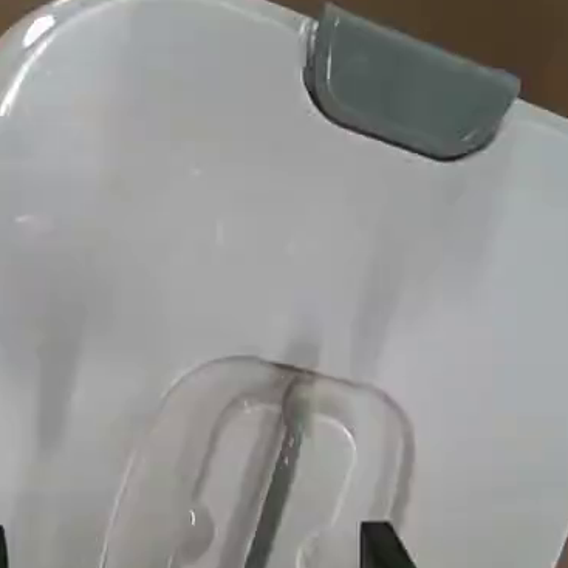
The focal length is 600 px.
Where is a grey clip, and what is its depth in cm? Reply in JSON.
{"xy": [383, 82], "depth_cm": 17.4}
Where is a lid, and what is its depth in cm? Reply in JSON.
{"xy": [194, 290], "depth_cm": 18.0}
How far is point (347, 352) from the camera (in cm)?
19.2
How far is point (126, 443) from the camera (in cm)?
18.6
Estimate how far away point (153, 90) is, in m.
0.167
